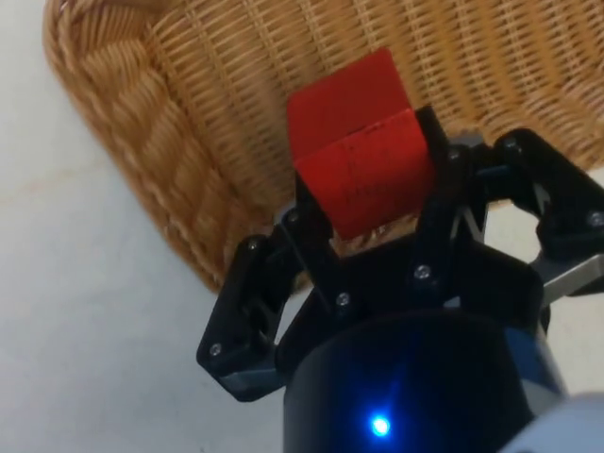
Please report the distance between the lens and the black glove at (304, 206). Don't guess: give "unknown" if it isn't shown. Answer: unknown
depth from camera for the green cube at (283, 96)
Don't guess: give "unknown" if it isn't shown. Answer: unknown
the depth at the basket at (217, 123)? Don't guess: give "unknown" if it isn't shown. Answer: 325 millimeters.
